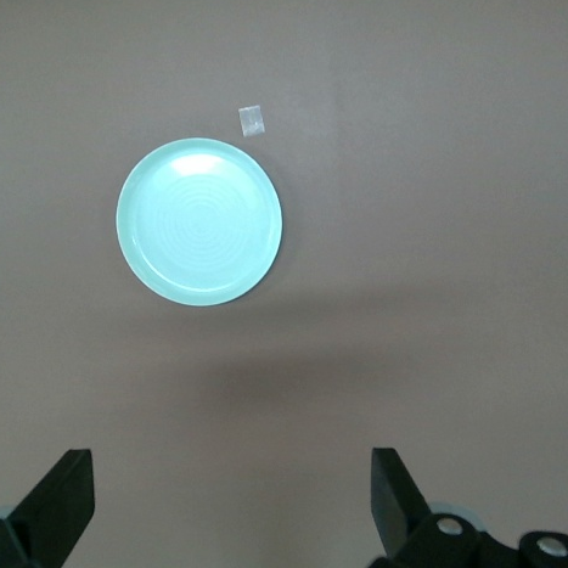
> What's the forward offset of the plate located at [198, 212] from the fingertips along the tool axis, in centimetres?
36.9 cm
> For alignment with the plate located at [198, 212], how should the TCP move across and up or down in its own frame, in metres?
0.061 m left, then 0.107 m up
